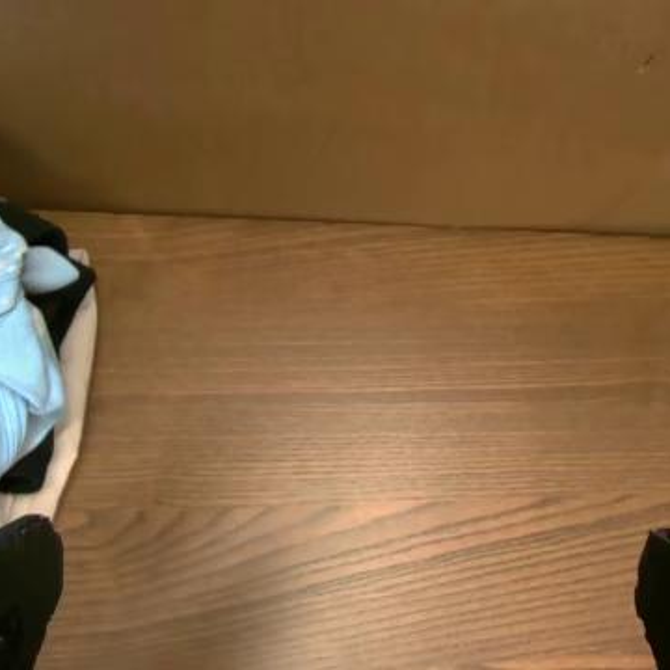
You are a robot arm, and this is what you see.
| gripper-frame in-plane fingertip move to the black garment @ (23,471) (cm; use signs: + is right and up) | [-20, -16] |
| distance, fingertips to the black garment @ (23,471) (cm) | 33 |
